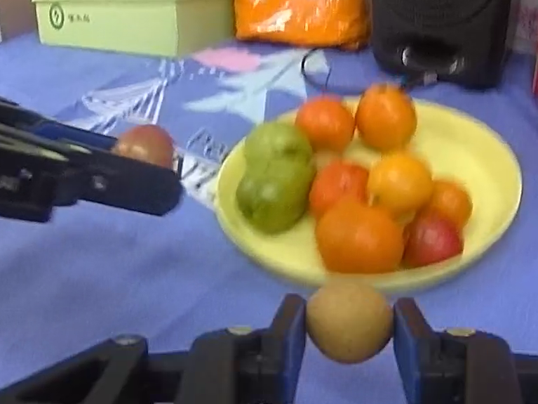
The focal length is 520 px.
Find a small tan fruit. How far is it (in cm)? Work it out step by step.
Location: (348, 320)
Endpoints: (349, 277), (349, 364)
Size in pixels = 364 − 277 = 87 px
Actual size ≈ 2.3 cm
Distance from the camera = focal length × actual size ÷ size in pixels = 520 × 2.3 ÷ 87 = 13.7 cm
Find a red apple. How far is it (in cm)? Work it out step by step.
Location: (433, 241)
Endpoints: (405, 245), (459, 231)
Size in pixels = √((459 − 405)² + (245 − 231)²) = 56 px
Actual size ≈ 2.8 cm
Distance from the camera = focal length × actual size ÷ size in pixels = 520 × 2.8 ÷ 56 = 26.0 cm
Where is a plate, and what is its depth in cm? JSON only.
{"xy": [475, 153], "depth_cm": 34.4}
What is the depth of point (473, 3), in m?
0.399
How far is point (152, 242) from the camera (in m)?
0.286
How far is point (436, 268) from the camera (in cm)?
24.7
